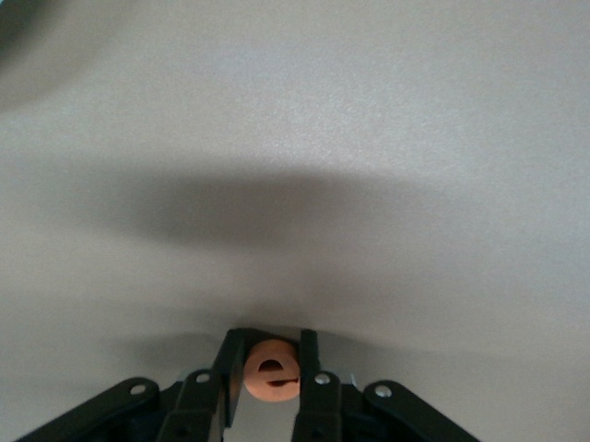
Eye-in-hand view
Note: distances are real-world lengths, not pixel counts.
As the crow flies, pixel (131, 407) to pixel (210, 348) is 2.3 inches.
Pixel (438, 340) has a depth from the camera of 6.1 inches.
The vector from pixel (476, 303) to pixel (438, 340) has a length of 0.9 inches.
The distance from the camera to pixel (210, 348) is 6.3 inches.
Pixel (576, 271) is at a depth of 5.9 inches.
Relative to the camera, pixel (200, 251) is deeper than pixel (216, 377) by 1.3 inches.
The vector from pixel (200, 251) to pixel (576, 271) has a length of 6.3 inches.
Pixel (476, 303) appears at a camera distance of 6.0 inches.
